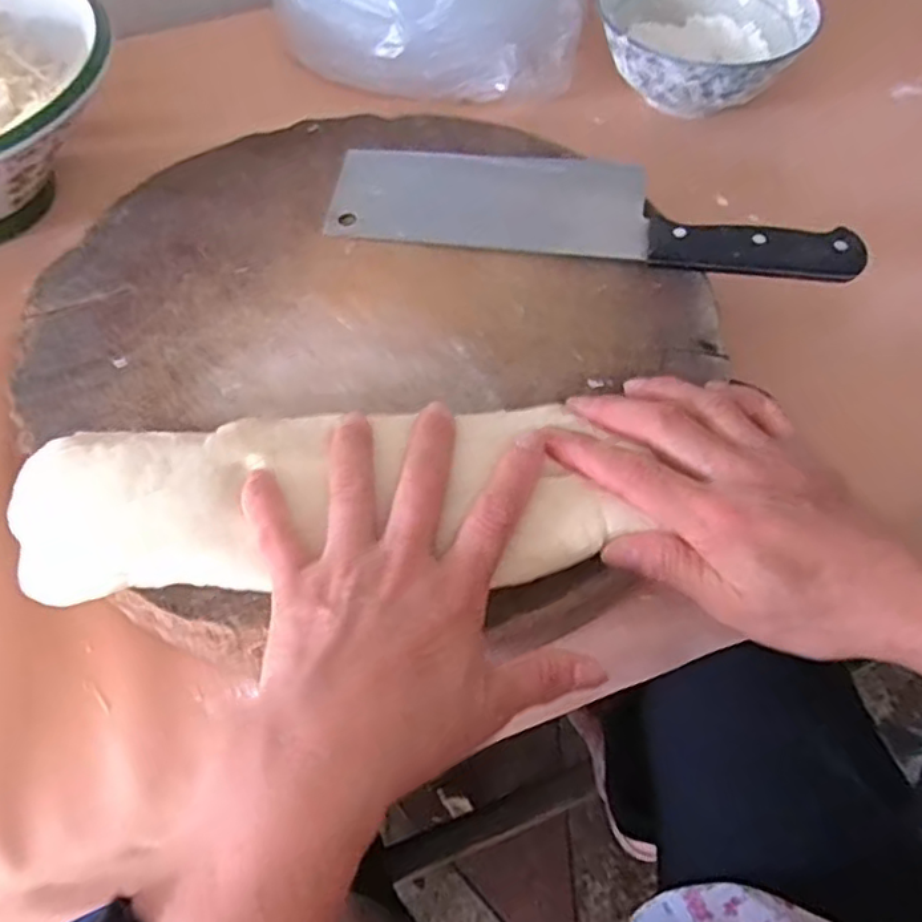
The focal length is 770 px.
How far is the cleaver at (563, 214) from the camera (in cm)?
43.9
